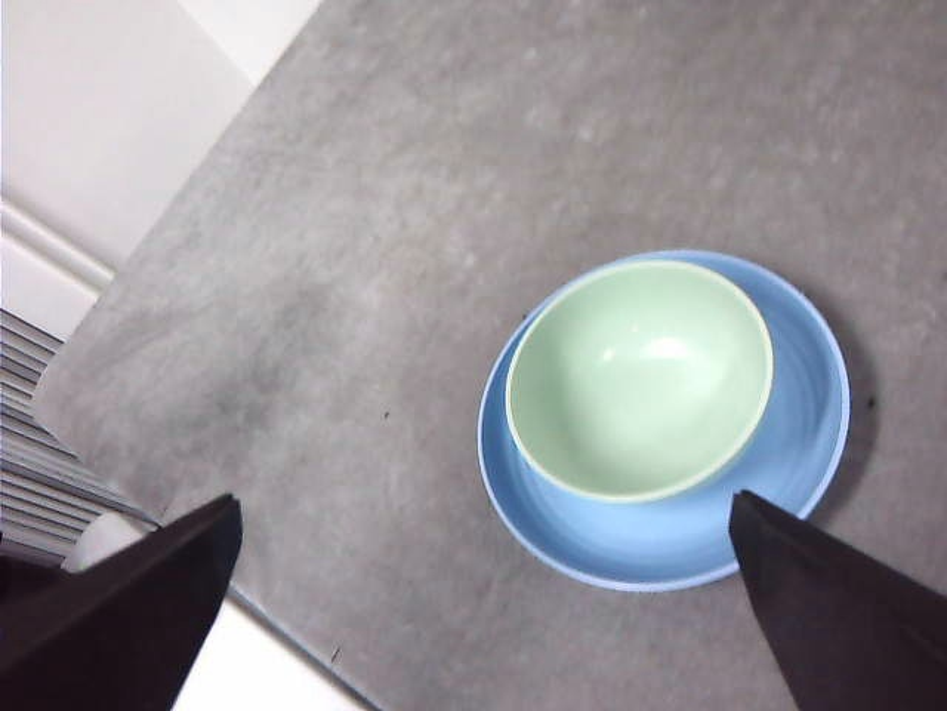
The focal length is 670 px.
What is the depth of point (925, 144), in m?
0.384
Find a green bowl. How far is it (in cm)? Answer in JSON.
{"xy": [639, 384], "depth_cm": 39.7}
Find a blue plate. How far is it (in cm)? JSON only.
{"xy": [669, 544], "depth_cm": 33.9}
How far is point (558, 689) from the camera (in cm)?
33.6
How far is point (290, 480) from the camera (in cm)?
48.7
